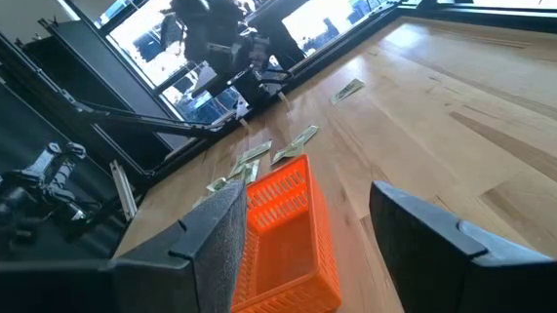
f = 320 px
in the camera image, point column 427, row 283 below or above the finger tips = below
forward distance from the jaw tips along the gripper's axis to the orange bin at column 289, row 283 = 6.9 centimetres
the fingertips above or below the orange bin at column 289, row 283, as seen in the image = above
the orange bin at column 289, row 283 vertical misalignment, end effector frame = down by 11.0 centimetres
